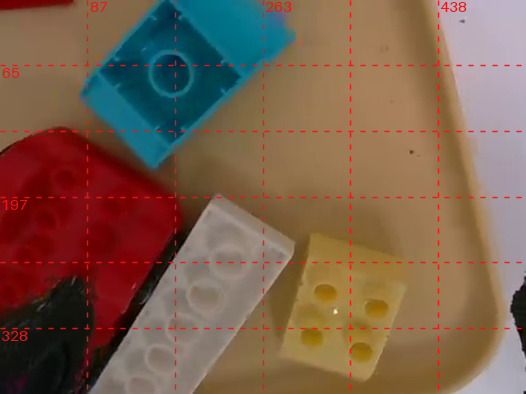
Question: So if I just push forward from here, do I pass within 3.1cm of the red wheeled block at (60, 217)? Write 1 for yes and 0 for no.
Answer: 0

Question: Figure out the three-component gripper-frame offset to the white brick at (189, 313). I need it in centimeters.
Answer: That's 3.7cm left, 4.8cm down and 4.1cm forward.

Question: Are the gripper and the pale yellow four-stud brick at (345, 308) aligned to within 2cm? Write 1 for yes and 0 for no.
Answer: 0

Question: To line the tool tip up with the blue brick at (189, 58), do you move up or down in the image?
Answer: Up, in the camera frame.

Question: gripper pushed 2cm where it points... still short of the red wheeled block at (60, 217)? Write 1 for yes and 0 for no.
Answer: 1

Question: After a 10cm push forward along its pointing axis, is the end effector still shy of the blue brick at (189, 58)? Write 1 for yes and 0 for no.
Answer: 0

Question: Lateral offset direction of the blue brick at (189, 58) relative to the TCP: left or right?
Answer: The answer is left.

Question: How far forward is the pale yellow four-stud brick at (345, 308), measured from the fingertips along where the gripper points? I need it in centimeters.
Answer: Around 3.4cm forward.

